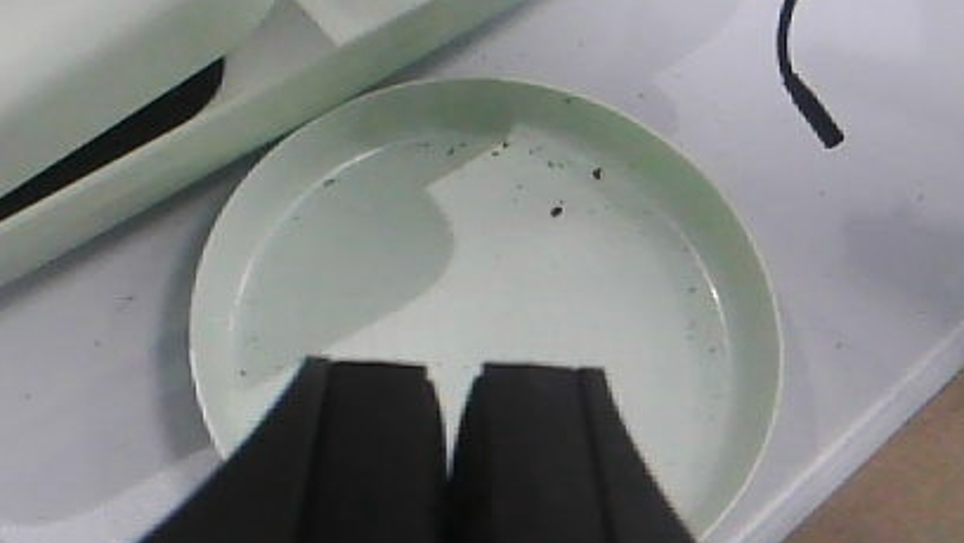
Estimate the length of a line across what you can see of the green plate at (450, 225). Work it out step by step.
True size: about 18.5 cm
Edges: (209, 241), (778, 337)
Size in the image = sqrt((778 - 209)^2 + (337 - 241)^2) = 577 px
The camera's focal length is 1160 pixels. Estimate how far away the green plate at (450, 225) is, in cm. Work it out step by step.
Distance = focal length * true size / size in the image = 1160 * 18.5 / 577 = 37.2 cm
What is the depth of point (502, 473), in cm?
9.0
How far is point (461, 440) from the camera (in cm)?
10.2
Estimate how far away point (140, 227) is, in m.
0.396
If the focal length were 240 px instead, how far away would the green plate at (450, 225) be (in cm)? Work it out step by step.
Distance = focal length * true size / size in the image = 240 * 18.5 / 577 = 7.7 cm
